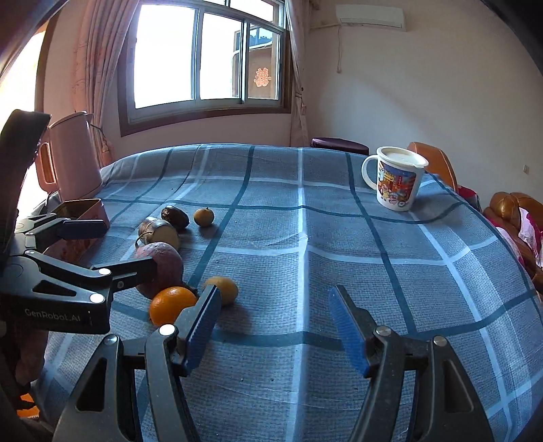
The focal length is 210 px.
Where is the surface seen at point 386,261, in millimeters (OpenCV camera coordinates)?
(132, 32, 218)

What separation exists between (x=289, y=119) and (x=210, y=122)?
112.8cm

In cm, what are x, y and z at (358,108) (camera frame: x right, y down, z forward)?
(97.2, -143.3, 193.5)

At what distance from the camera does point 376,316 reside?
0.157m

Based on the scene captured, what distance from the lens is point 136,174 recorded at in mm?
426

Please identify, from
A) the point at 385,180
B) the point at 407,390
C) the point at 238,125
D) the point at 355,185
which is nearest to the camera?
the point at 407,390

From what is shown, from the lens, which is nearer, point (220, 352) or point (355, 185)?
point (220, 352)

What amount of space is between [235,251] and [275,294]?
0.074 metres

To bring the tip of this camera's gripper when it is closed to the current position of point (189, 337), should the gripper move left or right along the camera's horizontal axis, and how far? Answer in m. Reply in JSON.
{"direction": "left", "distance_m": 0.034}

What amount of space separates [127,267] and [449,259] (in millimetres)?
348

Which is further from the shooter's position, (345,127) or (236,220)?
(345,127)

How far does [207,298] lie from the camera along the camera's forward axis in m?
0.099

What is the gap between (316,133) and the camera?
7.770ft

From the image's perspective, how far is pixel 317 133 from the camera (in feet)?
7.769

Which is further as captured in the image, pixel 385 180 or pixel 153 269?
pixel 385 180

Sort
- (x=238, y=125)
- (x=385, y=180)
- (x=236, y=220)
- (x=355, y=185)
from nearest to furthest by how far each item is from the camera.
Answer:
1. (x=236, y=220)
2. (x=385, y=180)
3. (x=355, y=185)
4. (x=238, y=125)

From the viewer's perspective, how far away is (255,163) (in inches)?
16.14

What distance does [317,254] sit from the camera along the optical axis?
0.705ft

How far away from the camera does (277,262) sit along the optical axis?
0.210 m

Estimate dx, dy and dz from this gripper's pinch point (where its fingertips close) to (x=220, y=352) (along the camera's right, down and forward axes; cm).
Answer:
(-4.0, 4.9, 0.1)

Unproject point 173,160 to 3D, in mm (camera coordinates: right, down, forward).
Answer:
(-237, -172, 428)

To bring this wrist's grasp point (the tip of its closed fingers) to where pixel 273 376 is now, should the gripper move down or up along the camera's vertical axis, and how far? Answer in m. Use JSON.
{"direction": "down", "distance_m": 0.058}

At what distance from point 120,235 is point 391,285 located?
1.162 ft

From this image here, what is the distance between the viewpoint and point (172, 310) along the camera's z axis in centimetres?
12.7

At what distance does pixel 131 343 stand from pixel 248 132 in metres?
1.944

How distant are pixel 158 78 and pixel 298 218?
4.833 feet

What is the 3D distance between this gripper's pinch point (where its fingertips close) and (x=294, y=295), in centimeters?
4.5
